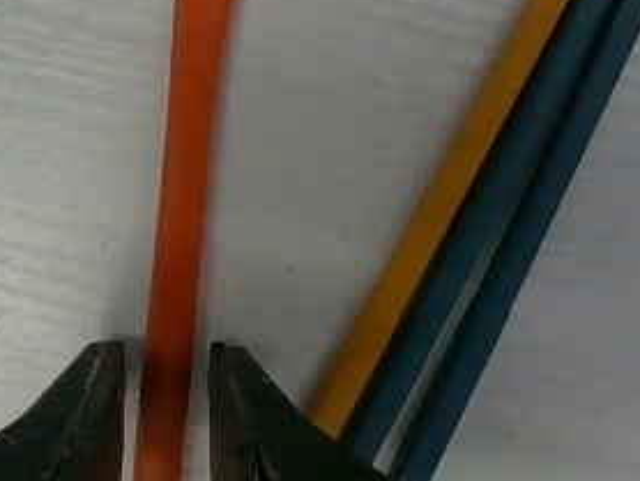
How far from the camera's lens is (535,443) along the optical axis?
158 millimetres

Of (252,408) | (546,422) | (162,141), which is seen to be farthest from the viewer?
(546,422)

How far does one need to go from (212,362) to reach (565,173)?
0.059 meters

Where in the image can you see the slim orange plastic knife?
(206,35)

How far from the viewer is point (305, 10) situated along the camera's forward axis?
130 millimetres

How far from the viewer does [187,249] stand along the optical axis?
0.140 m

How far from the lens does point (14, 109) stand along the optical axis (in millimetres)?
131

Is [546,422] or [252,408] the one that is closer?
[252,408]

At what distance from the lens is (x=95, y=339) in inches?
5.73

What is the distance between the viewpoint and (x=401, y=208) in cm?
14.2

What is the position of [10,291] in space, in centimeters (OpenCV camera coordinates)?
(-5.0, 0.8, 14.1)

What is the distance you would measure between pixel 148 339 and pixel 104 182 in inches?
1.06

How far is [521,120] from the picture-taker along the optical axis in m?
0.136

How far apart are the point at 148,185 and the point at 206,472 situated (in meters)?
0.053

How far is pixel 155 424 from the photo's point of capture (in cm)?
14.9

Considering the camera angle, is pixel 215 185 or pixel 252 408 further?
pixel 215 185

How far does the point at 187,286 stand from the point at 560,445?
6.8 centimetres

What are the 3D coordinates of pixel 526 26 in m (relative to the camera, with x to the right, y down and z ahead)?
(0.028, -0.030, 0.133)
